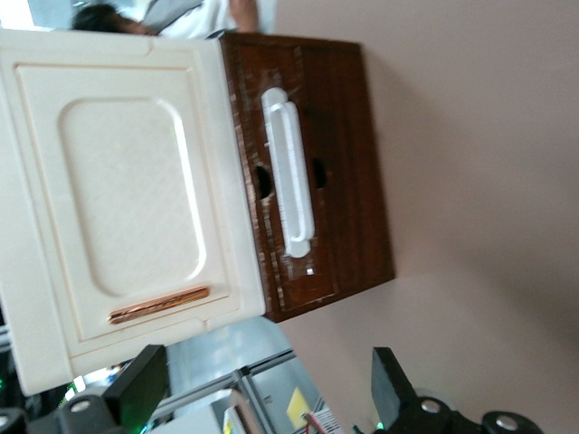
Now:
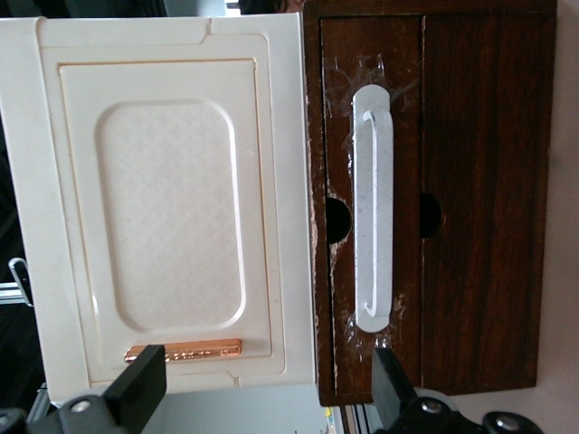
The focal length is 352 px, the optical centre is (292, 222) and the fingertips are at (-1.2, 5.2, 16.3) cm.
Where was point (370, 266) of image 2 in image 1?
[294, 207]
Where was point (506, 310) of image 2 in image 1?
[372, 229]
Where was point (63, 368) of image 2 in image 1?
[39, 350]
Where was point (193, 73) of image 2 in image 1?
[142, 77]
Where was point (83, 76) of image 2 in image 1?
[41, 75]
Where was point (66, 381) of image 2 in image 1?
[42, 363]
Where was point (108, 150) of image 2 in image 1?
[70, 139]
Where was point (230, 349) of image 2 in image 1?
[197, 295]
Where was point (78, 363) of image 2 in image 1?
[54, 341]
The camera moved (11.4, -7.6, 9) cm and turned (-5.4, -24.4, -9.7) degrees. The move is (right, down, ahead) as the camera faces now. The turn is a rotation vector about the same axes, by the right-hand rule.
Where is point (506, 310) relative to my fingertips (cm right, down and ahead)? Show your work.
Same point in image 1: (372, 229)
Lens distortion: small
Corrected for the turn = (372, 229) rotated by (5.4, 24.4, 9.7) degrees = (559, 224)
Disparity in y = 224 - 310 = -86 px
Pixels from centre = 224 - 222 = 2 px
Depth = (focal length · move down - pixels from centre · move ahead) / disparity = (352 · (-7.6) - 2 · 9) / (-86) = (-2675.2 - 18) / (-86) = -2693.2 / (-86) = 31.3 cm
Right of the camera ≈ 19.2 cm
Down from the camera ≈ 8.0 cm
From the fingertips = (right, down, depth) - fingertips = (19.2, 8.0, 31.3) - (-1.2, 5.2, 16.3) = (20.4, 2.8, 15.0) cm
Would closing now pinch that exact spot? no
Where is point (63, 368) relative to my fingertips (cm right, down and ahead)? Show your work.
Same point in image 1: (39, 350)
Lens distortion: small
Corrected for the turn = (39, 350) rotated by (5.4, 24.4, 9.7) degrees = (213, 270)
Disparity in x = 213 - 63 = 150 px
Pixels from centre = 213 - 292 = -79 px
Depth = (focal length · move right - pixels from centre · move ahead) / disparity = (352 · 11.4 - (-79) · 9) / 150 = (4012.8 - (-711)) / 150 = 4723.8 / 150 = 31.5 cm
Right of the camera ≈ -20.6 cm
Down from the camera ≈ 13.2 cm
From the fingertips = (right, down, depth) - fingertips = (-20.6, 13.2, 31.5) - (-1.2, 5.2, 16.3) = (-19.4, 8.0, 15.2) cm
Would closing now pinch that exact spot? no
